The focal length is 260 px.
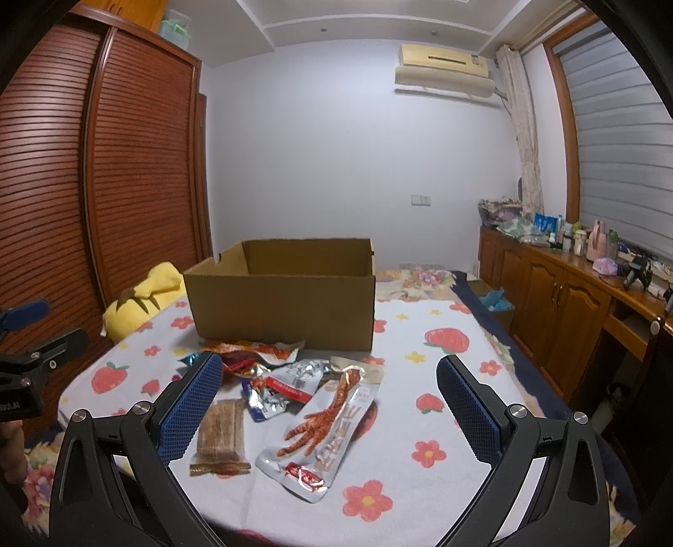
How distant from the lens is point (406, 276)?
1.484m

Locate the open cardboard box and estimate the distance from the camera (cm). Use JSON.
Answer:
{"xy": [282, 312], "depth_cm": 37.0}

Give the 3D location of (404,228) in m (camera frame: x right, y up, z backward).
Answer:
(0.653, 0.433, -2.155)

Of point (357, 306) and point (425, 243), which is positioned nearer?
point (357, 306)

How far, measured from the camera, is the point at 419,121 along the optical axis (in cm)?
181.2

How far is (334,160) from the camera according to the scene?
202.7 cm

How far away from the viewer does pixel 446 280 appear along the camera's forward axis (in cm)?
141.4

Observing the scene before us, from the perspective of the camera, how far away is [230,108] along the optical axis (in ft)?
6.333

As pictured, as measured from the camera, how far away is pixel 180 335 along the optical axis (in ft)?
1.394

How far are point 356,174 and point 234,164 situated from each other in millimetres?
1123

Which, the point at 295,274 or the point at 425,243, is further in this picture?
the point at 425,243

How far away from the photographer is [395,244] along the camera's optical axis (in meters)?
2.214

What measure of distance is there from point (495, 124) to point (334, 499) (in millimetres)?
2674

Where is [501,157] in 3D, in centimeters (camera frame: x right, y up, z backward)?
(156.6, 109.8, -178.6)

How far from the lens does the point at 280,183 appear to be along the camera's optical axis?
2142 mm

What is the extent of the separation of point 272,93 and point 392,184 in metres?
1.374

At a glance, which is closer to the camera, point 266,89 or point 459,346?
point 459,346

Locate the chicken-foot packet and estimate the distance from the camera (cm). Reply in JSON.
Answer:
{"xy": [328, 425], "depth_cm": 22.6}

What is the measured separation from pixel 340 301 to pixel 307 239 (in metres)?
0.255
